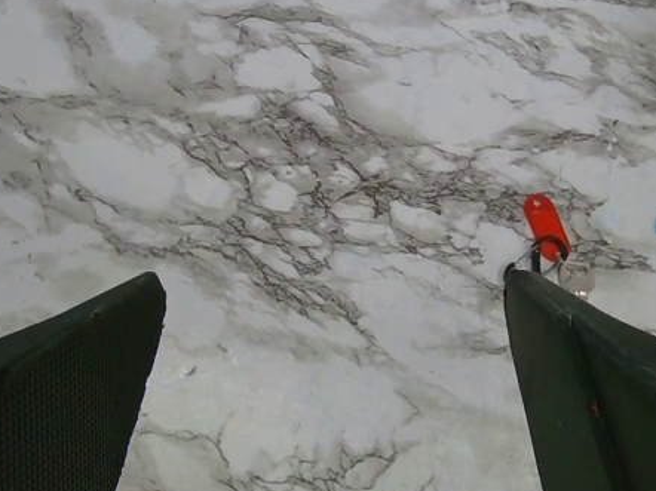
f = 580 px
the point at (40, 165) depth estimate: 36.1 cm
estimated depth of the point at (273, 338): 33.9 cm
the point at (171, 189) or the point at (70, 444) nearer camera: the point at (70, 444)
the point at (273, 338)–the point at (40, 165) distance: 17.8 cm
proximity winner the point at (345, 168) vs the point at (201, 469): the point at (201, 469)
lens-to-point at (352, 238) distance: 36.6 cm
